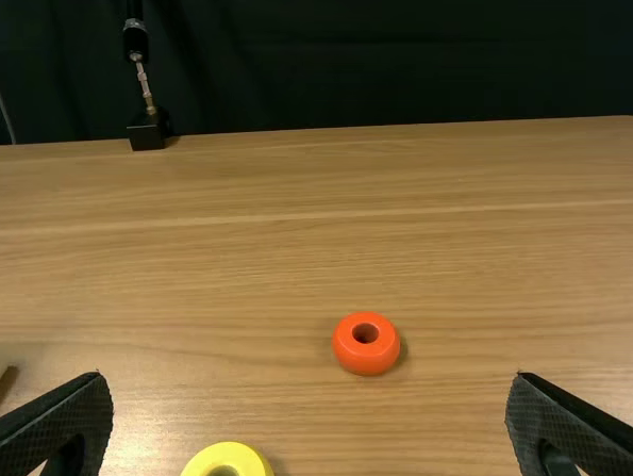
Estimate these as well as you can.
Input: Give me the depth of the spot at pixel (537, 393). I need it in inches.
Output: Somewhere near 3.2 inches.
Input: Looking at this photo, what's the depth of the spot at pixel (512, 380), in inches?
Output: 10.1 inches, roughly.
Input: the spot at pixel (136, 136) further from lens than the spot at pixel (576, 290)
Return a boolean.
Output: True
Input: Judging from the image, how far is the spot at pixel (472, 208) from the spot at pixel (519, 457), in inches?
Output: Somewhere around 14.1 inches.
